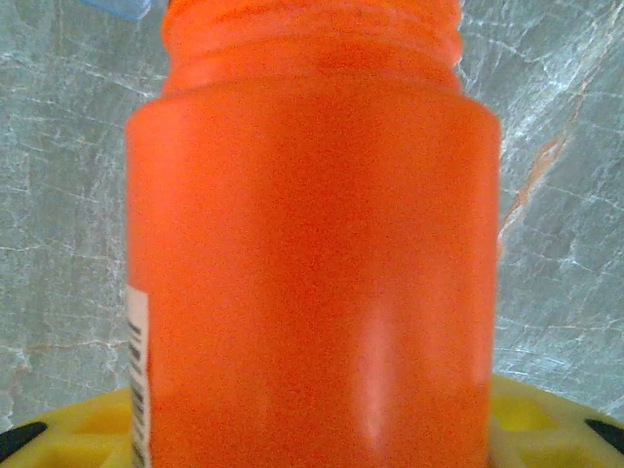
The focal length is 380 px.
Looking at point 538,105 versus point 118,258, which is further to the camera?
point 118,258

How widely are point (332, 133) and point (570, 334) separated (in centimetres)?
13.7

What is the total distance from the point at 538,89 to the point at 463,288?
0.075 m

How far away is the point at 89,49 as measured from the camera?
96mm

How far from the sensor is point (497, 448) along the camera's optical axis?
5.7 cm

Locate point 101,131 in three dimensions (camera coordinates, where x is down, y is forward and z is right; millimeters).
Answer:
(-29, 105, -57)

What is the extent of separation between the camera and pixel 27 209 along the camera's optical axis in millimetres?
117

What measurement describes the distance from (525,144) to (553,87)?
15mm

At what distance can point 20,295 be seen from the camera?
13.3cm

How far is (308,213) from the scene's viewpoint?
1.76 inches

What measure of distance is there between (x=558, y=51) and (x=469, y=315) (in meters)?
0.080

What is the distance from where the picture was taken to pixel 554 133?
102mm

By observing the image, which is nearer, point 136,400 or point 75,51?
point 136,400

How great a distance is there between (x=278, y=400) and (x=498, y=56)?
0.095 meters

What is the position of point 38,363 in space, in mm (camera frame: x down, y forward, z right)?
(50, 148, -105)

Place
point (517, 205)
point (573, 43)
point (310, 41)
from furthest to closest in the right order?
point (517, 205)
point (573, 43)
point (310, 41)

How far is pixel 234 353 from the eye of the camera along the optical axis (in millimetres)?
47

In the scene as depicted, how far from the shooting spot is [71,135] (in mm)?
106

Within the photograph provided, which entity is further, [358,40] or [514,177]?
[514,177]

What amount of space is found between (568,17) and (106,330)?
0.550ft

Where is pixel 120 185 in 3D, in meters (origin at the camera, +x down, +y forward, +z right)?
(-0.015, 0.113, -0.055)

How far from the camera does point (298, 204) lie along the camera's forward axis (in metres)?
0.045

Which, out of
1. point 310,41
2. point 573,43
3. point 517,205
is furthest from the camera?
point 517,205
